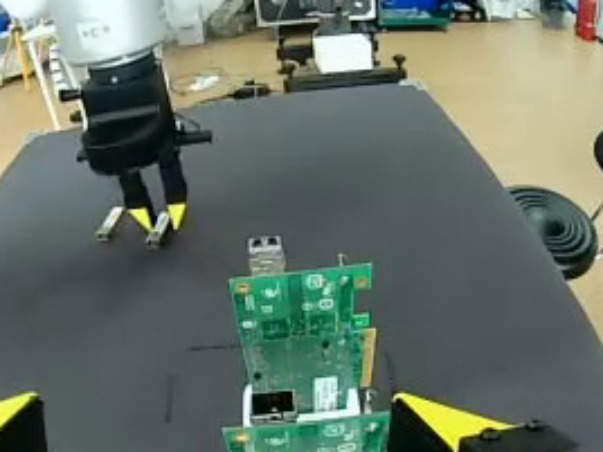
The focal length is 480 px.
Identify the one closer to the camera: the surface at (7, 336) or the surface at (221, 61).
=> The surface at (7, 336).
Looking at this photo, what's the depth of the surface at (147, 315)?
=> 38.9 cm.
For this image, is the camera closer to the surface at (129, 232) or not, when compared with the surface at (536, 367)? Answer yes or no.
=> No.
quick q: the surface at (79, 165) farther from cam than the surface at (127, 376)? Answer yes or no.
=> Yes.
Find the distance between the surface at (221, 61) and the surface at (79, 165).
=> 251.8 cm.
